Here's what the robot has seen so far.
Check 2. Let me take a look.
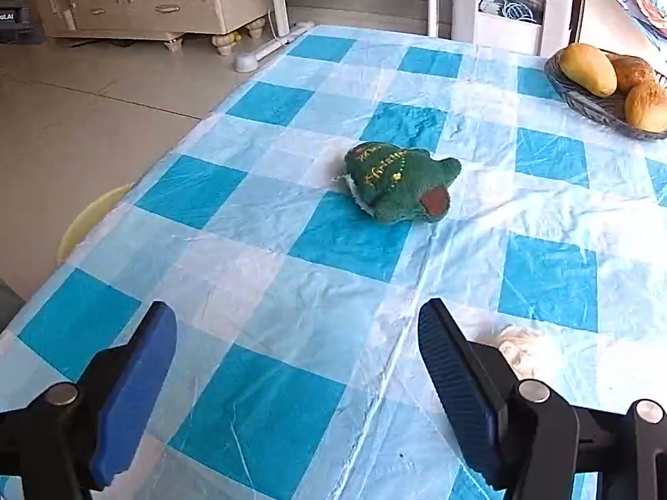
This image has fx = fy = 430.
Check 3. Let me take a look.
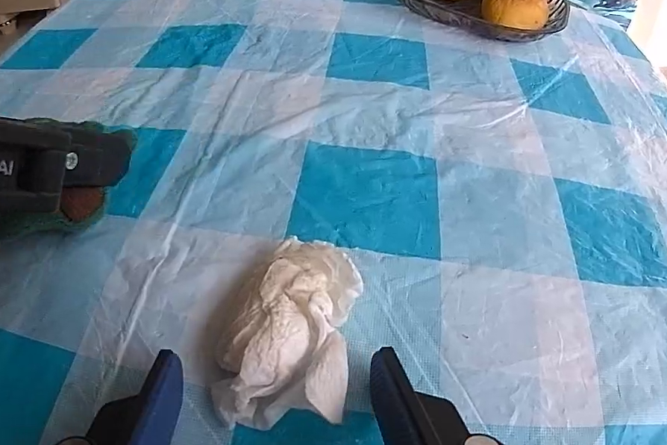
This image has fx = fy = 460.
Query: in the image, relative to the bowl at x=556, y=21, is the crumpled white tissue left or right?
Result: left
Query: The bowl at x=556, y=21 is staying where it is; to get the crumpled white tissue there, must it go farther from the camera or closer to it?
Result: farther
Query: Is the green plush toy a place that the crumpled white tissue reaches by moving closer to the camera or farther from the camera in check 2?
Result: farther
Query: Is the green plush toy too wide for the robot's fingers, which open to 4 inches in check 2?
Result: No.
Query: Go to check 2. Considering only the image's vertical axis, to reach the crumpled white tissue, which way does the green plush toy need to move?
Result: down
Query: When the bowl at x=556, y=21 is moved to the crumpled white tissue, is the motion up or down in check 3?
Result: down
